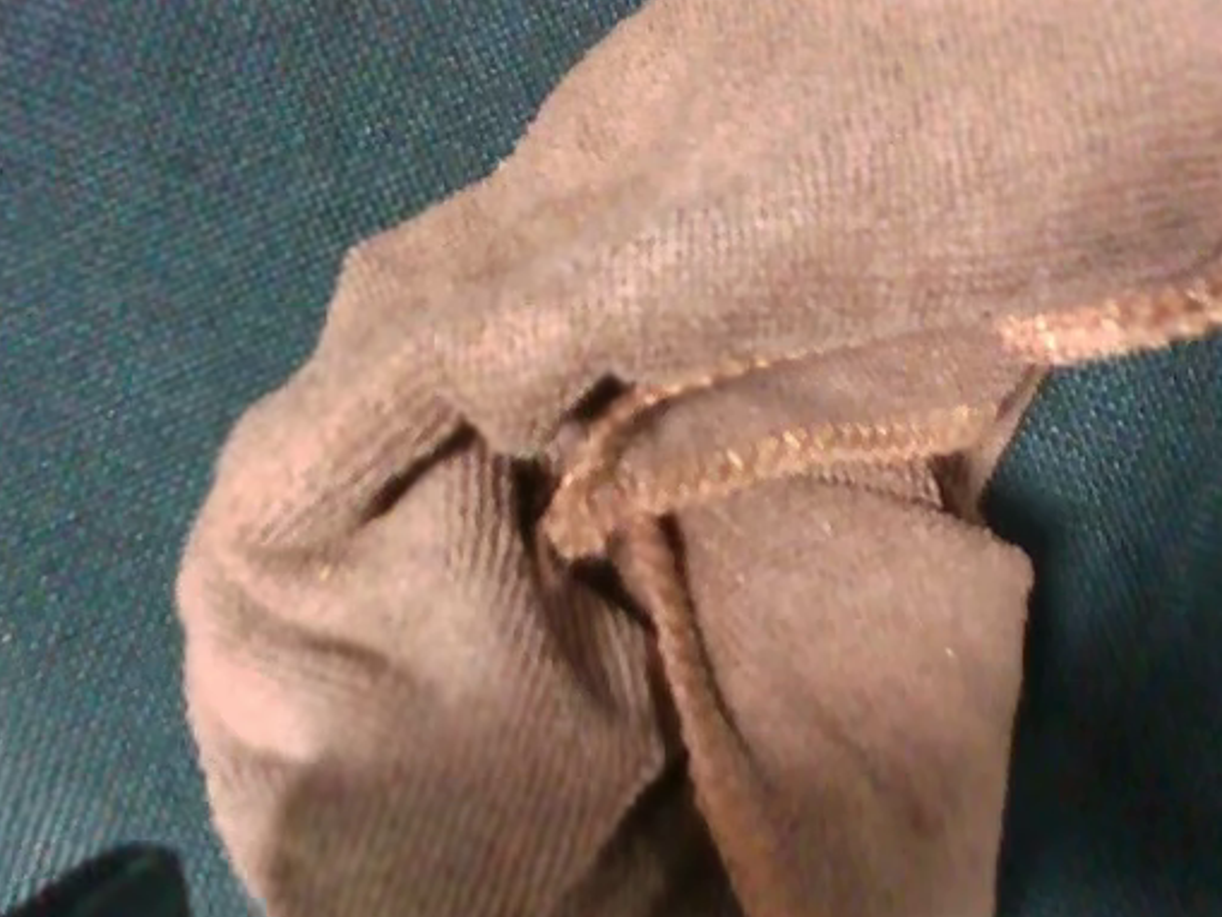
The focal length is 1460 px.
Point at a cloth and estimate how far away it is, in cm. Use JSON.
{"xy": [606, 632], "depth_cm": 16.0}
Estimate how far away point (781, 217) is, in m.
0.146
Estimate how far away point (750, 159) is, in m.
0.149
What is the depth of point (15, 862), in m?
0.223
